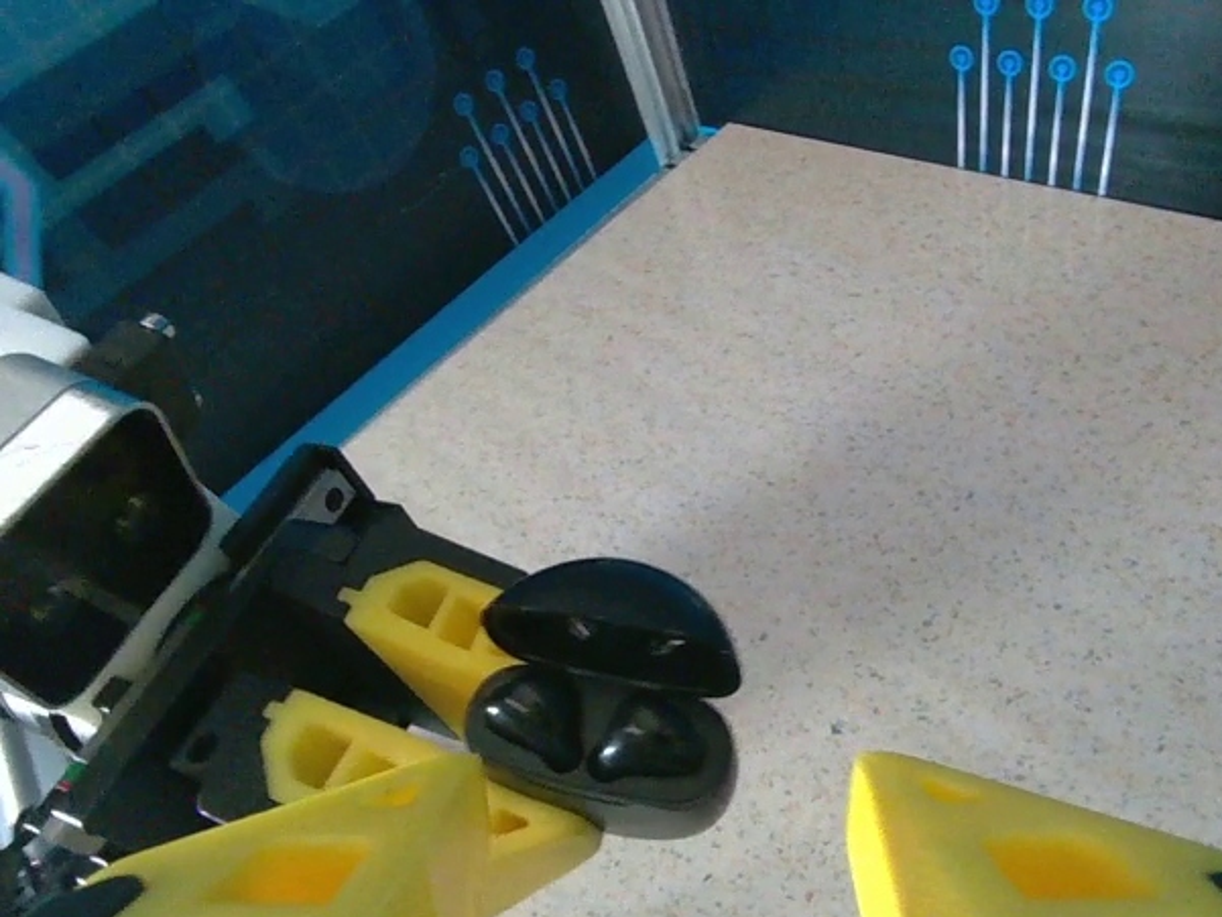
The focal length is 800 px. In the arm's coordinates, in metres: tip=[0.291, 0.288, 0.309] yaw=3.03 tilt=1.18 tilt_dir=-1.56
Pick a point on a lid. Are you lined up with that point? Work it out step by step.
Lid: at (613, 629)
Spot straight below the gripper: below the picture
Error right in the picture ≈ -0.015 m
Error up in the picture ≈ 0.037 m
Picture right, in the arm's axes = (cos(yaw), sin(yaw)) = (cos(3.03), sin(3.03)) = (-0.994, 0.111)
Picture up, in the arm's axes = (-sin(yaw), cos(yaw)) = (-0.111, -0.994)
Move = error right × picture right + error up × picture up = -0.015 × (-0.994, 0.111) + 0.037 × (-0.111, -0.994) = (0.011, -0.038) m
Target = tip + move = (0.291, 0.288) + (0.011, -0.038) = (0.302, 0.250) m
Length of the move = √(0.011² + (-0.038)²) = 0.040 m
Lined up (within 0.02 m)? 0.040 ≥ 0.02, so no
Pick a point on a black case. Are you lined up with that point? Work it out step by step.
Black case: at (600, 759)
Spot straight below the gripper: below the picture
Error right in the picture ≈ -0.020 m
Error up in the picture ≈ 0.019 m
Picture right, in the arm's axes = (cos(yaw), sin(yaw)) = (cos(3.03), sin(3.03)) = (-0.994, 0.111)
Picture up, in the arm's axes = (-sin(yaw), cos(yaw)) = (-0.111, -0.994)
Move = error right × picture right + error up × picture up = -0.020 × (-0.994, 0.111) + 0.019 × (-0.111, -0.994) = (0.018, -0.021) m
Target = tip + move = (0.291, 0.288) + (0.018, -0.021) = (0.309, 0.267) m
Length of the move = √(0.018² + (-0.021)²) = 0.028 m
Lined up (within 0.02 m)? 0.028 ≥ 0.02, so no
